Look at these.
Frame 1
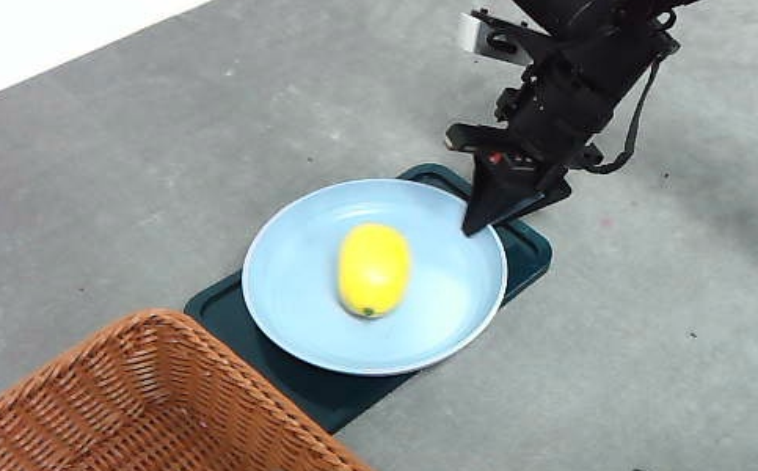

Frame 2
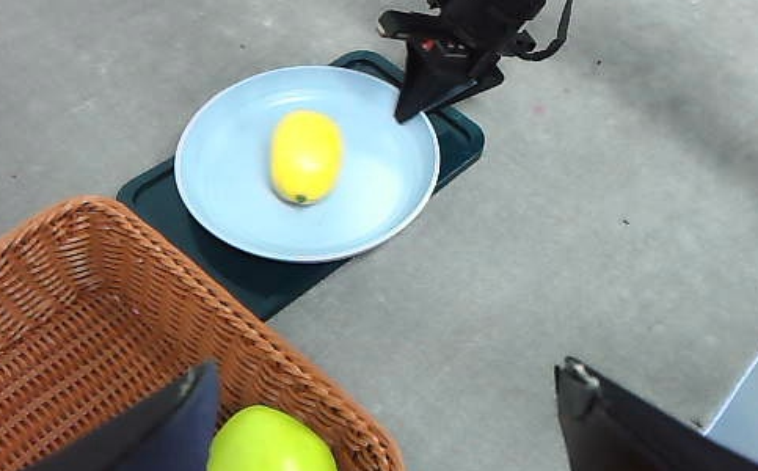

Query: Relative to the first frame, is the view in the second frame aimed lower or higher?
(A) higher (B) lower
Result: B
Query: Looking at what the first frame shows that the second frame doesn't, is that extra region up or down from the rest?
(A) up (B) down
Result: A
